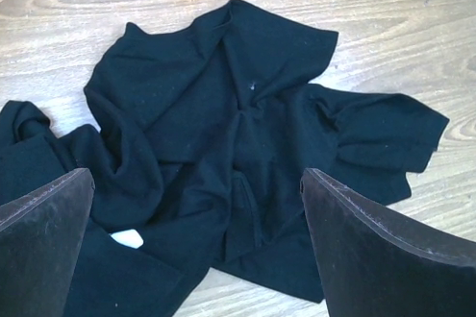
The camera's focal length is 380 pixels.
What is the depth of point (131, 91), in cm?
32.8
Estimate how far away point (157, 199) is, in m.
0.30
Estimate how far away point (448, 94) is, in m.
0.41
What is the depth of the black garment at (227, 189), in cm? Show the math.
Real size ≈ 24.2 cm
Endpoints: (179, 31), (255, 282)
Apparent size = √((255 − 179)² + (282 − 31)²) = 262 px
Distance = focal length × real size ÷ apparent size = 380 × 24.2 ÷ 262 = 35.1 cm
